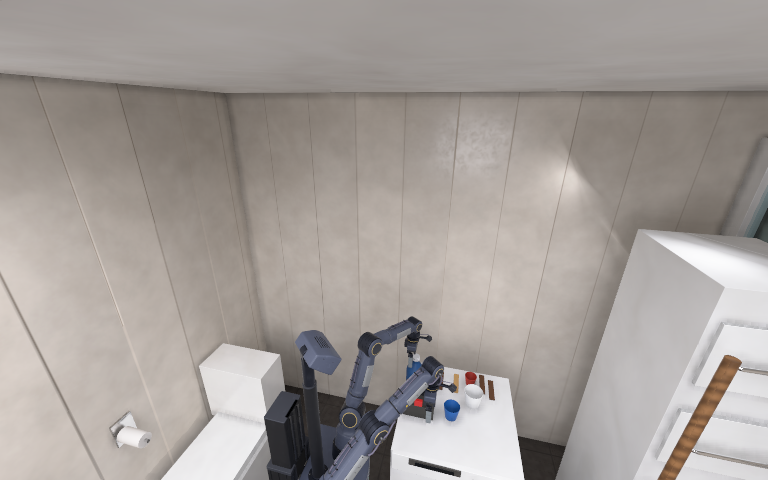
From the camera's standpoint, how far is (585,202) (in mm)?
1750

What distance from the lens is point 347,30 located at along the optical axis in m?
0.461

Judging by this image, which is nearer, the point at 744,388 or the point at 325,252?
the point at 744,388

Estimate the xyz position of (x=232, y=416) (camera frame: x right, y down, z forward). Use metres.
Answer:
(-1.001, 1.166, 2.078)

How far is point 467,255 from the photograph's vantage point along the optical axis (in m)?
2.028

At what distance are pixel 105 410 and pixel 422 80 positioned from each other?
204.4 cm

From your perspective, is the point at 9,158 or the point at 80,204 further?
the point at 80,204

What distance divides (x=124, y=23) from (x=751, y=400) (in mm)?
1941

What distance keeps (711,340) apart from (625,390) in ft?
1.759

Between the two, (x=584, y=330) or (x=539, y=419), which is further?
(x=539, y=419)

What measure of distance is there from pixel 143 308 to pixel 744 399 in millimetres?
2553

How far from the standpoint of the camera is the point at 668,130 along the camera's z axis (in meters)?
1.545

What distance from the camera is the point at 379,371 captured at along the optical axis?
2570 mm

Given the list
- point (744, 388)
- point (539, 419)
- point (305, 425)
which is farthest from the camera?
point (305, 425)

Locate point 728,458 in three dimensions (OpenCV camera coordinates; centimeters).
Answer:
(121.5, 77.1, 110.9)

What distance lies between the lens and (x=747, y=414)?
110.0 cm

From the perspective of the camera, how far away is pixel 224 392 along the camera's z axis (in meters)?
2.017

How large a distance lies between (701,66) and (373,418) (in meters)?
1.390

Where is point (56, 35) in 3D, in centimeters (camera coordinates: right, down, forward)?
(-53.3, -33.3, 51.1)

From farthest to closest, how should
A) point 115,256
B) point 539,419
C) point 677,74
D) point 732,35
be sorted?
point 539,419, point 115,256, point 677,74, point 732,35

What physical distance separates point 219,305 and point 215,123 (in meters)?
1.200

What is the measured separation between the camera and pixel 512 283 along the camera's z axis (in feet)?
6.638

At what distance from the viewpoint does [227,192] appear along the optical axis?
2.133 m
